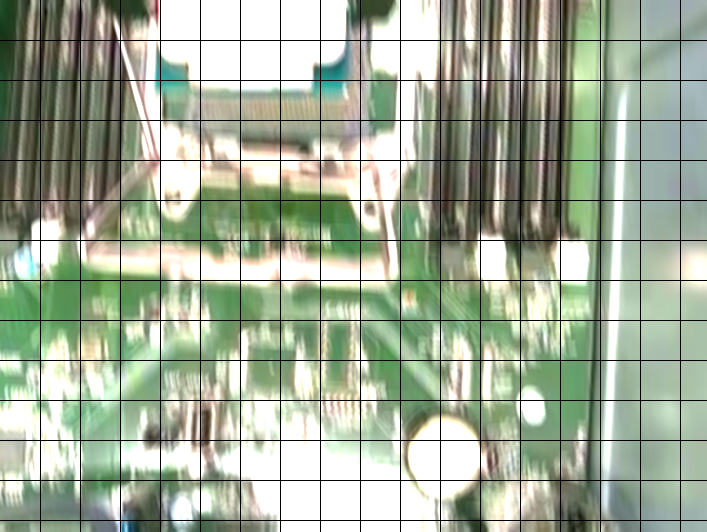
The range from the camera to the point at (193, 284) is 18.6 centimeters.
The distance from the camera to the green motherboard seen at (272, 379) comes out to 18.7 centimeters.
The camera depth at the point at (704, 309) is 14.5 centimeters.
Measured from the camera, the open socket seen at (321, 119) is 18.3 centimeters away.
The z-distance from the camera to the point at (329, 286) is 18.8 centimeters.
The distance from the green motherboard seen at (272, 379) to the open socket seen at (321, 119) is 7.3 centimeters.
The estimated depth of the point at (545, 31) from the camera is 19.0 centimeters.
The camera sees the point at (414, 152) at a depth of 18.8 centimeters.
